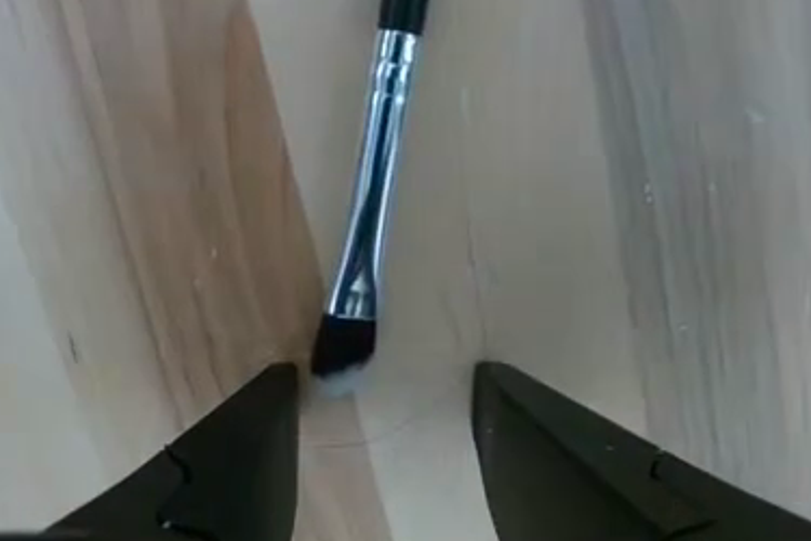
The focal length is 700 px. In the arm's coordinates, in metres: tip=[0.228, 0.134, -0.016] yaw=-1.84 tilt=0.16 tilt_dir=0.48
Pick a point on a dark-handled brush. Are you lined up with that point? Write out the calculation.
Dark-handled brush: pixel (344, 342)
Going straight down, the gripper lands at: (397, 397)
Offset right in the image ≈ -0.008 m
Offset up in the image ≈ 0.009 m
Image right, in the arm's axes = (cos(yaw), sin(yaw)) = (cos(-1.84), sin(-1.84)) = (-0.266, -0.964)
Image up, in the arm's axes = (-sin(yaw), cos(yaw)) = (0.964, -0.266)
Move = offset right * image right + offset up * image up = -0.008 * (-0.266, -0.964) + 0.009 * (0.964, -0.266) = (0.011, 0.005) m
Target = tip + move = (0.228, 0.134) + (0.011, 0.005) = (0.239, 0.139) m
Distance to move = sqrt(0.011^2 + 0.005^2) = 0.012 m
Lined up (within 0.02 m)? 0.012 < 0.02, so yes
